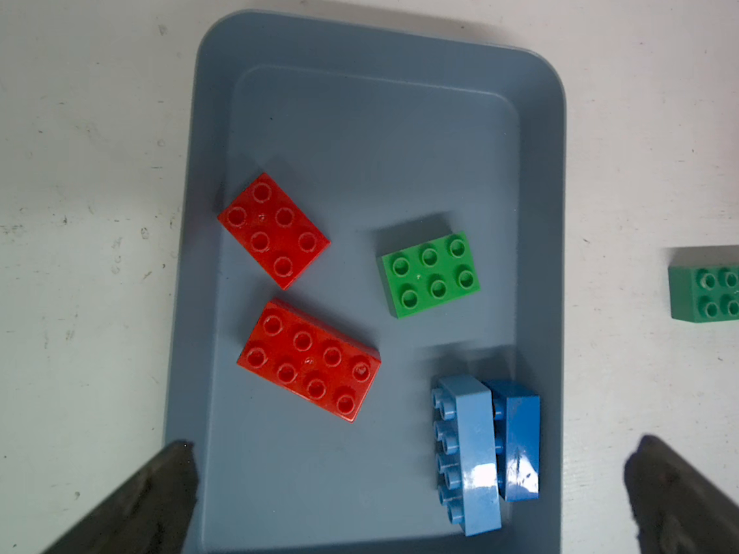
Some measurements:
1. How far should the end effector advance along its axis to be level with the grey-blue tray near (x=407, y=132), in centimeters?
around 18.7 centimeters
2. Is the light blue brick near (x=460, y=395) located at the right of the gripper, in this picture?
yes
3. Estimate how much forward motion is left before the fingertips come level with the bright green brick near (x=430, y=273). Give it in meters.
around 0.129 meters
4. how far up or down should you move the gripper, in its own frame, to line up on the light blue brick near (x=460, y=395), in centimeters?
down 8.7 centimeters
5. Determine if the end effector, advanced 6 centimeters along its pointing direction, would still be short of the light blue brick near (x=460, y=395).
yes
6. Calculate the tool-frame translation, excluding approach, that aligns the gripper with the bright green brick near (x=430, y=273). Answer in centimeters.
right 0.7 centimeters; down 4.3 centimeters
